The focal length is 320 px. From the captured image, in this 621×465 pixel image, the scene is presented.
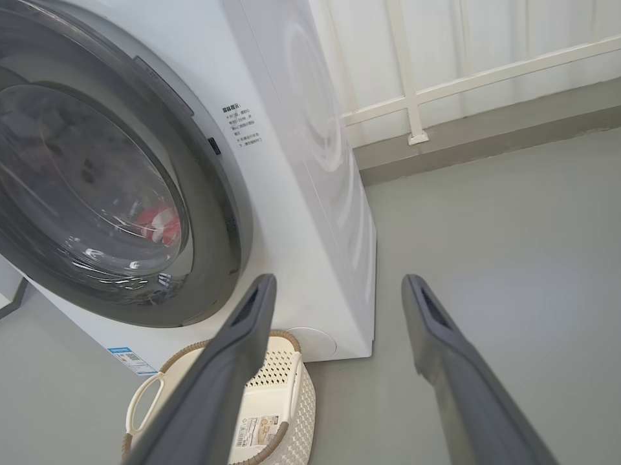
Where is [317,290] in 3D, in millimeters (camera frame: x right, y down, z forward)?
(9, 94, 504)

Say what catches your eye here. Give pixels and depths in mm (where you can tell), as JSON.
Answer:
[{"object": "basket", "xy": [286, 381]}, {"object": "washing machine door", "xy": [83, 180]}, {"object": "floor", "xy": [561, 258], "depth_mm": 643}]

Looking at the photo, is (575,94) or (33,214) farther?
(575,94)

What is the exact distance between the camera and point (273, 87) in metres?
0.394

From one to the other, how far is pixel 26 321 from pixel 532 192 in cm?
205.1

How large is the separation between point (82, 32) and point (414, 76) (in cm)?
114.3

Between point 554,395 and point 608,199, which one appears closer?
point 554,395

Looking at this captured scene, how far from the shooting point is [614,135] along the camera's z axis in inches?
37.00

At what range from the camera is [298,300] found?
0.524 metres

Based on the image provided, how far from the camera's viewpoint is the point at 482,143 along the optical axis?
1.088 meters

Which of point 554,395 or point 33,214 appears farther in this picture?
point 33,214

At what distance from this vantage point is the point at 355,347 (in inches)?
22.63

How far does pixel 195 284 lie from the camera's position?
473mm

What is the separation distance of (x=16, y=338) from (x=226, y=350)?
1793 millimetres

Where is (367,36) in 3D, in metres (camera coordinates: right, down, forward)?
(0.202, -0.696, 1.167)

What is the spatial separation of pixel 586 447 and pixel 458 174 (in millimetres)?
880

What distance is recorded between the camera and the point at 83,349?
3.415 ft

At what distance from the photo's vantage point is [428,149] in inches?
46.25
